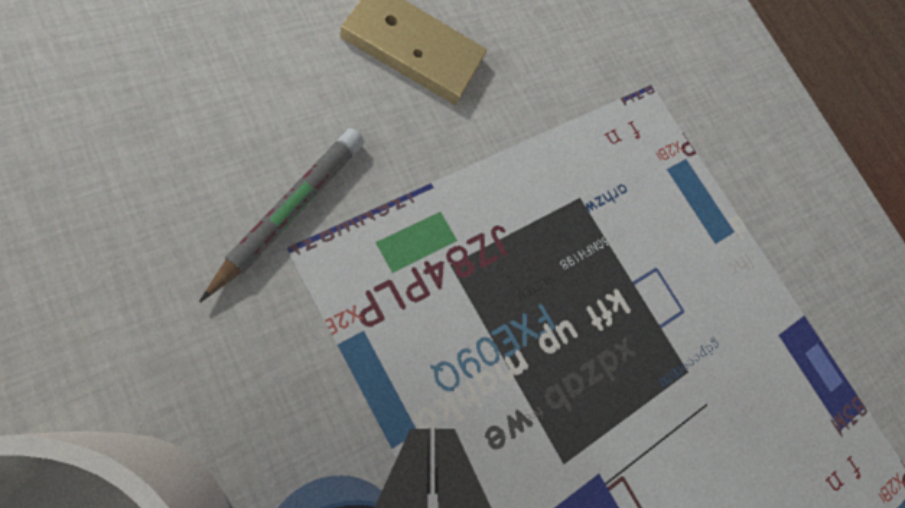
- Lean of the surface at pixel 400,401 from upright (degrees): 90
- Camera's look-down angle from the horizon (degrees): 67
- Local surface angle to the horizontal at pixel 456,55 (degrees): 0
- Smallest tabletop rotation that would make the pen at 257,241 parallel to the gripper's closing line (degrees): 54
